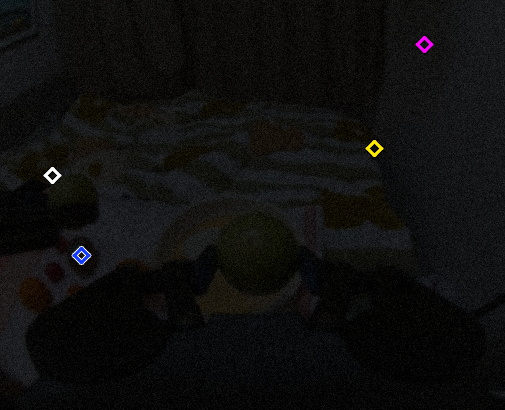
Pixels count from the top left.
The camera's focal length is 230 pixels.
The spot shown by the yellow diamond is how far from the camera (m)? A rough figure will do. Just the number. 0.94
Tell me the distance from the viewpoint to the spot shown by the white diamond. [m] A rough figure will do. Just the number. 0.80
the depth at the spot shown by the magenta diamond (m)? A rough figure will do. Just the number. 0.56
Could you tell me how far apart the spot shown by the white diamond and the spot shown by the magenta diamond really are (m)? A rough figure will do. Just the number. 1.65
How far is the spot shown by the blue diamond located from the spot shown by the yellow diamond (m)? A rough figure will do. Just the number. 1.07
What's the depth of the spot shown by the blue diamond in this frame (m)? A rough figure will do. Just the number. 0.27
